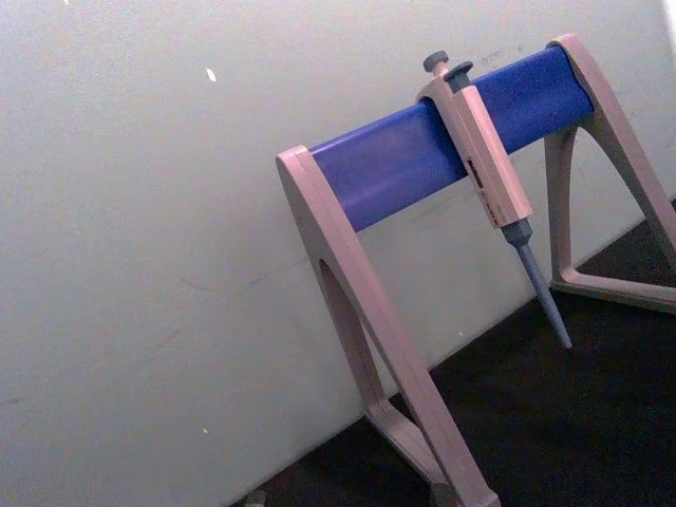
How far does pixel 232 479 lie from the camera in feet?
1.35

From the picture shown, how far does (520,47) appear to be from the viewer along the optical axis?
1.419 ft

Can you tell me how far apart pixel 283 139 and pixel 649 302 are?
321mm

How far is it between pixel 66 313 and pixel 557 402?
37.6 cm

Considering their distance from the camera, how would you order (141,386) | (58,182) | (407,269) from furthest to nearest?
(407,269), (141,386), (58,182)

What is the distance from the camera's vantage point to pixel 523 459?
9.67 inches

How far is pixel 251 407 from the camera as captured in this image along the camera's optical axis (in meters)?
0.40

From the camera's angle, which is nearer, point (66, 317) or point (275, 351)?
point (66, 317)

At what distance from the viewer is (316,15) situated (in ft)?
1.17

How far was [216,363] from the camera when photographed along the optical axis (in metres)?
0.39

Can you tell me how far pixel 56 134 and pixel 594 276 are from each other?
47.3cm

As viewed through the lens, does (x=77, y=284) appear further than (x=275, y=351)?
No

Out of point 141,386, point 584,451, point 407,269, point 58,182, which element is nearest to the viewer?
point 584,451

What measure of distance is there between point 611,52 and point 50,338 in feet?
2.08

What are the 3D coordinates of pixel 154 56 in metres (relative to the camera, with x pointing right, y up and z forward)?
(-0.144, 0.148, 0.321)

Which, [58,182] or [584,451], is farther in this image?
[58,182]

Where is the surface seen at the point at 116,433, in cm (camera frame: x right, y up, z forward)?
(-19.8, -16.6, 36.7)

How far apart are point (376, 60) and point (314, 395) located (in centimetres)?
33.2

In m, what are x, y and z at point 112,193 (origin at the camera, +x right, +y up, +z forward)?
(-0.182, 0.043, 0.331)

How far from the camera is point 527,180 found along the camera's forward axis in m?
0.46

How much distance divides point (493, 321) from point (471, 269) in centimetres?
6.8

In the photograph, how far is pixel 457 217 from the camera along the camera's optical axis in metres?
0.44

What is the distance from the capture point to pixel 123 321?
13.83 inches
